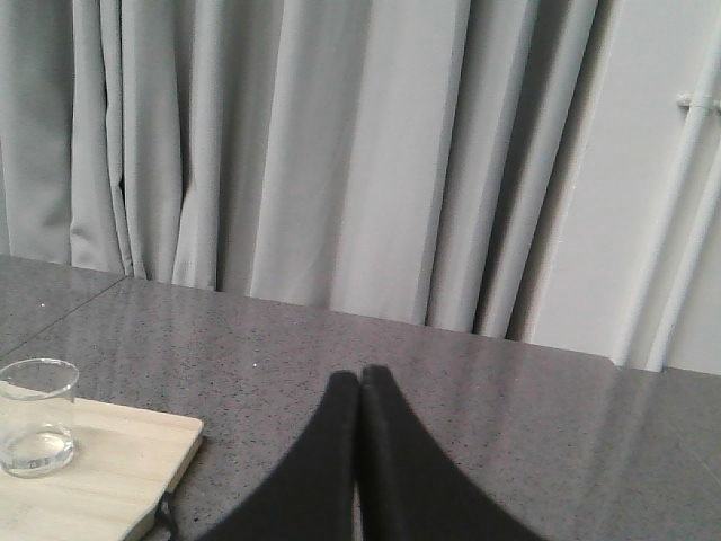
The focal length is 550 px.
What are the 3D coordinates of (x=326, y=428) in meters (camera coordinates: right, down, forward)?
(-0.006, 0.027, 0.088)

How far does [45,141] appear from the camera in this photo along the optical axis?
0.733 metres

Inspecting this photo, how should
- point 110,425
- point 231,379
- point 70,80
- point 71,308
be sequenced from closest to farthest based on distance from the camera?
point 110,425 < point 231,379 < point 71,308 < point 70,80

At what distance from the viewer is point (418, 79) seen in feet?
2.237

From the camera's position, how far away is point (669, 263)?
70.8cm

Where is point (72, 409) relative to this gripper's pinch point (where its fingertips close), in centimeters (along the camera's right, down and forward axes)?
(-20.3, 7.3, 26.8)

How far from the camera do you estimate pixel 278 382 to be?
557 millimetres

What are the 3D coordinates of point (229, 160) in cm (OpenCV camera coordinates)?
(-18.0, -13.0, 73.6)

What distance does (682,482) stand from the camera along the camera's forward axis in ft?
1.649

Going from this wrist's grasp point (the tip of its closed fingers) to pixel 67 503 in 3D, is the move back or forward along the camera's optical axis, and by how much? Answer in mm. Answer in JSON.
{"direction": "forward", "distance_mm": 224}

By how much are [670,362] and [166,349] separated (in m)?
0.651

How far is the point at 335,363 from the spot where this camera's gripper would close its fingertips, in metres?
0.509

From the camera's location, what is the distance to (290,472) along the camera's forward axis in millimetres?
76

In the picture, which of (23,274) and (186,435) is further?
(23,274)

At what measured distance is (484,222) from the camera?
2.402ft

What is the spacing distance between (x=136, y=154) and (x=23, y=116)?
0.497ft

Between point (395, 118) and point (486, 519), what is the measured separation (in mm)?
675

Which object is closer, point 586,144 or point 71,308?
point 71,308

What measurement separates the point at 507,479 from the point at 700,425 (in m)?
0.293

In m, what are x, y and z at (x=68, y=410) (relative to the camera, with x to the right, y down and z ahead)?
(-0.202, 0.104, 0.379)

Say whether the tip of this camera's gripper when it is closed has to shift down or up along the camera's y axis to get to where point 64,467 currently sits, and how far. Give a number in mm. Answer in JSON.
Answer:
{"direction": "down", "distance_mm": 108}

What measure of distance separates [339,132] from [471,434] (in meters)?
0.411

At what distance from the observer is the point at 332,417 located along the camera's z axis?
0.091 metres

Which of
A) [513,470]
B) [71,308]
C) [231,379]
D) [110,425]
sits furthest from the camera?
[71,308]

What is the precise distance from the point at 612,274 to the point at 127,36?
68.0 cm

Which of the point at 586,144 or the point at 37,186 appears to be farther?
the point at 37,186

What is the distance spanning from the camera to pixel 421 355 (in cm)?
67.3
